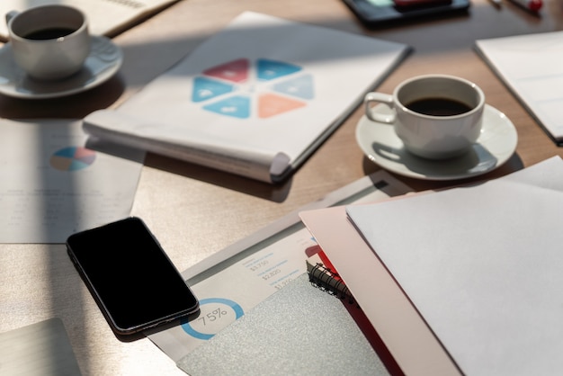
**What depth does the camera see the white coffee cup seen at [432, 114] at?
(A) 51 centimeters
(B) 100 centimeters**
(B)

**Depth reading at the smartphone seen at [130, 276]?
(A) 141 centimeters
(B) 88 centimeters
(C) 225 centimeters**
(B)

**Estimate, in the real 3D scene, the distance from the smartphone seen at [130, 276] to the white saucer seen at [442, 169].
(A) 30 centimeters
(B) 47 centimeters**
(A)

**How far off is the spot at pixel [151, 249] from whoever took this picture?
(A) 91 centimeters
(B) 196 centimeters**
(A)

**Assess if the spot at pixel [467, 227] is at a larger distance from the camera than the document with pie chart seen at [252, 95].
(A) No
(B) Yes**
(A)

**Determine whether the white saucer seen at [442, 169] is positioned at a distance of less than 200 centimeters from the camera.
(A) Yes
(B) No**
(A)

